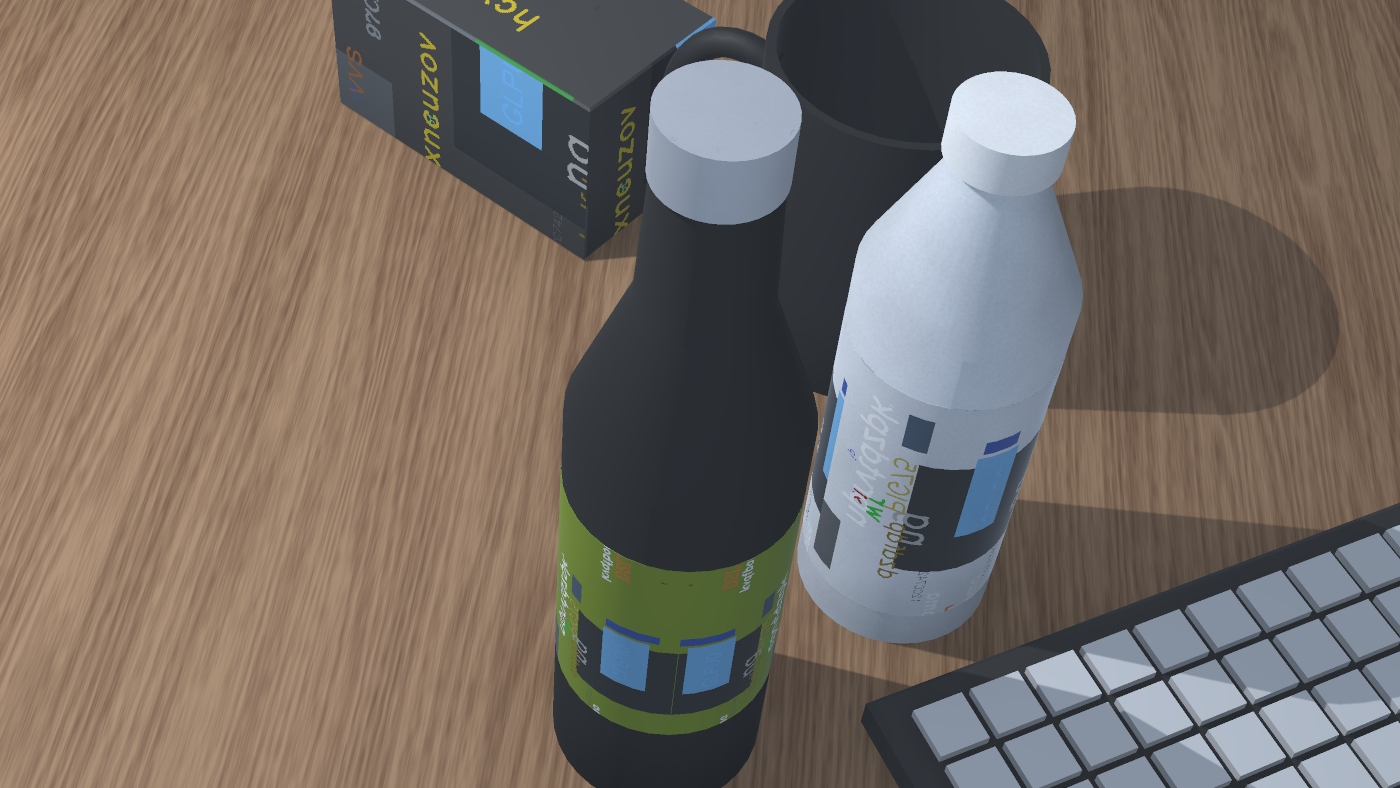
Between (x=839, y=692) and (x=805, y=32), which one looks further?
(x=805, y=32)

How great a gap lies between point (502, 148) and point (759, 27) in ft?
0.491

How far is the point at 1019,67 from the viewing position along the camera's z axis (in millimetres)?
590

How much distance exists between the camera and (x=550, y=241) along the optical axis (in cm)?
66.5

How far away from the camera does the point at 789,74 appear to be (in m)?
0.608

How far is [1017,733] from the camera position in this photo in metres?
0.534

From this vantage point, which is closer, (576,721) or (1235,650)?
(576,721)

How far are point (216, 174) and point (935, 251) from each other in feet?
1.042

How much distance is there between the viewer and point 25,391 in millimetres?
603

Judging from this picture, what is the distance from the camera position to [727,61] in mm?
379

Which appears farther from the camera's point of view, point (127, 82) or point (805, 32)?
point (127, 82)

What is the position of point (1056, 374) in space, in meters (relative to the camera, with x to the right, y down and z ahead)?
(0.094, -0.005, 0.493)

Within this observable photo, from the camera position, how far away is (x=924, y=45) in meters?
0.616

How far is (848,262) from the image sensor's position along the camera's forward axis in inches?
22.85

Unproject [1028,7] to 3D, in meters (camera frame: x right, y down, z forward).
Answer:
(0.136, -0.160, 0.774)

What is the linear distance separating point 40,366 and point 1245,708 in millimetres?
392

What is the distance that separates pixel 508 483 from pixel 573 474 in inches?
6.34

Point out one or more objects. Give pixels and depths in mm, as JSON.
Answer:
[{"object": "bottle", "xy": [944, 370], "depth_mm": 473}]
